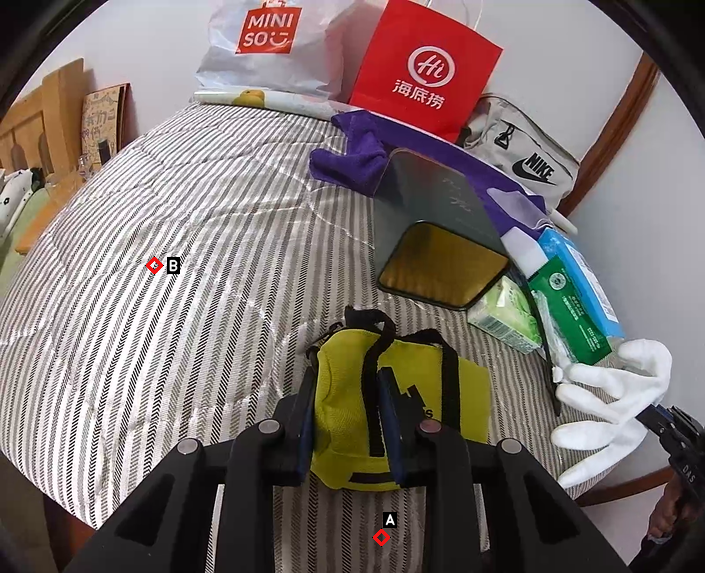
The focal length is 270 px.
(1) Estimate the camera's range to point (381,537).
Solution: around 3.8 in
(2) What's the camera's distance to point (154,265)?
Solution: around 5.5 in
